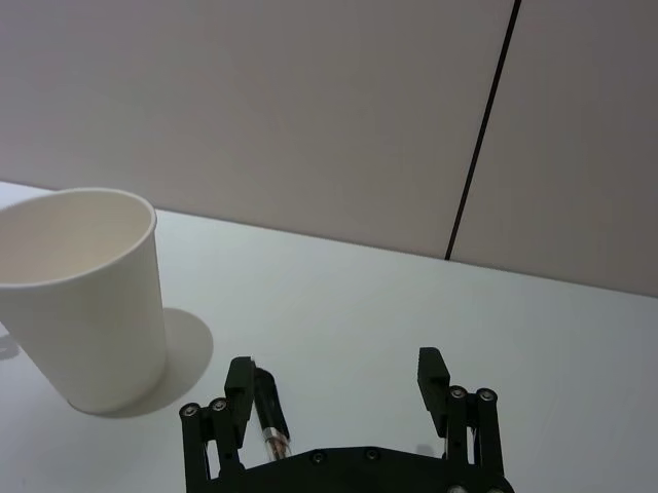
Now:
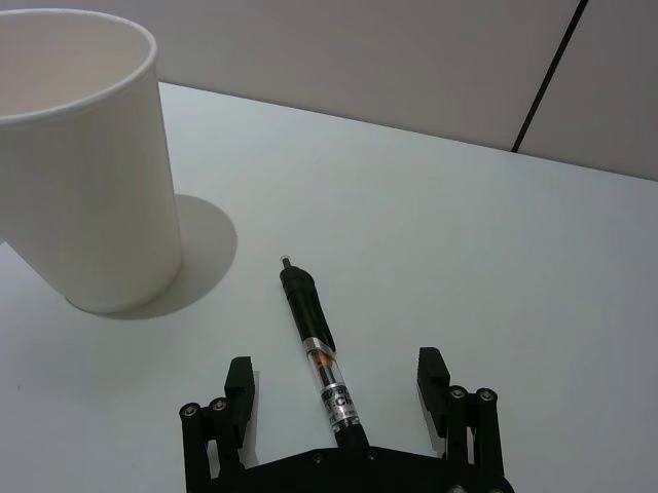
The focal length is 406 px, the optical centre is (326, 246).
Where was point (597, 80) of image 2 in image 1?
[496, 206]
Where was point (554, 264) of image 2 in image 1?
[476, 354]
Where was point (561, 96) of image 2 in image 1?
[473, 217]
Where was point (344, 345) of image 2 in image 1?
[300, 433]
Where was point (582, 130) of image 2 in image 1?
[494, 242]
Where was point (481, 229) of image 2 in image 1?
[416, 327]
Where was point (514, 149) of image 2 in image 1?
[447, 257]
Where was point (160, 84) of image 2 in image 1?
[154, 210]
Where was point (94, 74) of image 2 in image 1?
[107, 227]
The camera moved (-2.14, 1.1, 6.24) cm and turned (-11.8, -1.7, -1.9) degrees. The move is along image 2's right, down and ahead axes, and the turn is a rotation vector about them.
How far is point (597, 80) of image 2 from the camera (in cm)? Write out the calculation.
In image 1: (496, 206)
Lens distortion: small
With the camera's turn undone = (496, 206) rotated by (11.8, 1.7, 1.9) degrees = (521, 124)
Shift in x = 521 - 597 = -76 px
Pixels from centre = 521 - 326 = 195 px
Depth = (focal length × move right - pixels from centre × move ahead) / shift = (406 × (-2.14) - 195 × 6.24) / (-76) = (-868.84 - 1216.8) / (-76) = -2085.64 / (-76) = 27.4 cm
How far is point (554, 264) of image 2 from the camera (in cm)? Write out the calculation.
In image 1: (476, 354)
Lens distortion: small
With the camera's turn undone = (476, 354) rotated by (11.8, 1.7, 1.9) degrees = (482, 274)
Shift in x = 482 - 554 = -72 px
Pixels from centre = 482 - 326 = 156 px
Depth = (focal length × move right - pixels from centre × move ahead) / shift = (406 × (-2.14) - 156 × 6.24) / (-72) = (-868.84 - 973.44) / (-72) = -1842.28 / (-72) = 25.6 cm
